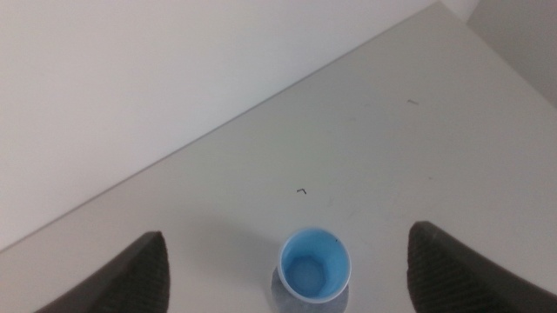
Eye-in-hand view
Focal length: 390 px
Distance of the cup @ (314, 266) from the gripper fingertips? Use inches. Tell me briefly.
The straight-line distance between the gripper tips and the cup @ (314, 266) is 14.0 inches.

